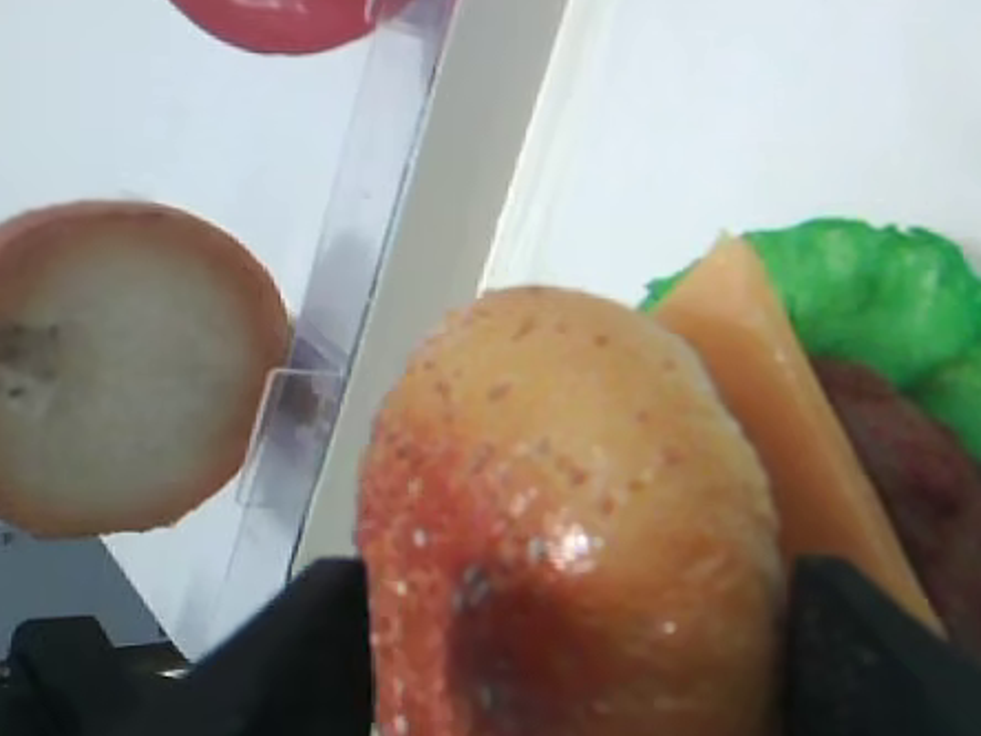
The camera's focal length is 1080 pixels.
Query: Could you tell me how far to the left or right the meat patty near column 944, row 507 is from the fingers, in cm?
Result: right by 4.7 cm
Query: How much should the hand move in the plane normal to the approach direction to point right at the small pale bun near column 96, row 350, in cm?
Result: left by 12.6 cm / down by 2.3 cm
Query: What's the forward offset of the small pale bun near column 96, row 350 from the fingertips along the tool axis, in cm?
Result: approximately 16.7 cm
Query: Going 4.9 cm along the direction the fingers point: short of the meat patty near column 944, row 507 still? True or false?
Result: false
